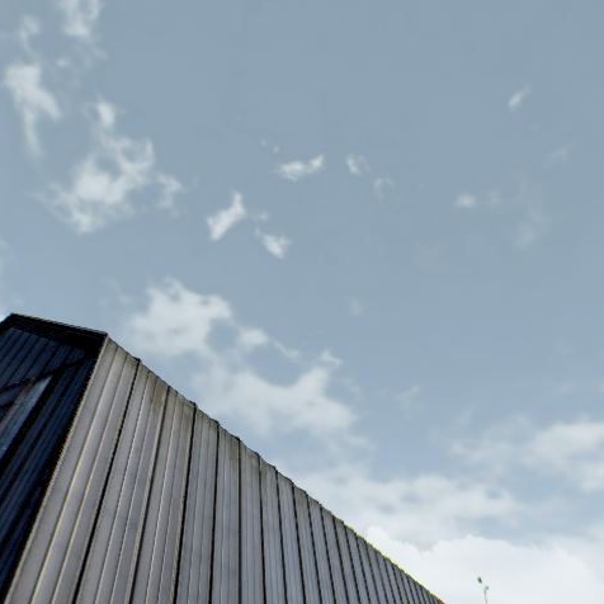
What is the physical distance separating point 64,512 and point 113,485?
5.13ft

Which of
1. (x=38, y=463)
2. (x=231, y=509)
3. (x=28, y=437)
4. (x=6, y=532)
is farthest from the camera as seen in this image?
(x=231, y=509)

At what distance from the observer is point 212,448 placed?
1477 centimetres

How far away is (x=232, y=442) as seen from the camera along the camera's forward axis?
1622cm

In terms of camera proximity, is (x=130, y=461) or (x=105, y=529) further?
(x=130, y=461)

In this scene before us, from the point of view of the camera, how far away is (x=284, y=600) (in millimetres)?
14079

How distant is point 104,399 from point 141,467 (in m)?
2.24

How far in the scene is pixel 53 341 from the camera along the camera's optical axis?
16.0 meters

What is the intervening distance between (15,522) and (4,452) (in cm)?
354

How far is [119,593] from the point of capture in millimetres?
8773

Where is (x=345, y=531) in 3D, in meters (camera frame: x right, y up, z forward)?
(2.39, -12.94, 22.00)

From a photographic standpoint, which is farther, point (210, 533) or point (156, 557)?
point (210, 533)

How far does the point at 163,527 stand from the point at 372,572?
1685cm

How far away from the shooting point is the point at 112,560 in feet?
29.6

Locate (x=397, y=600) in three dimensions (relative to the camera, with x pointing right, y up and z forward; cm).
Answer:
(583, -1851, 2401)

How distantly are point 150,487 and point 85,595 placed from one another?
3204 millimetres

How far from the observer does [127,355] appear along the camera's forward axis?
13.1 m

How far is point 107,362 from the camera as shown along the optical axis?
12.1 metres

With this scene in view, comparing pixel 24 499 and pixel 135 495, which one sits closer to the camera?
pixel 24 499

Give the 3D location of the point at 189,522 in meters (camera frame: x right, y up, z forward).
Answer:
(-3.45, -6.78, 11.84)

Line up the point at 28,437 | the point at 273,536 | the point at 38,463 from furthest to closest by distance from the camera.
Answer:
the point at 273,536 → the point at 28,437 → the point at 38,463

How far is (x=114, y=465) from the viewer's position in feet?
33.8

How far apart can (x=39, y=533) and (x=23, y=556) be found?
0.60 meters
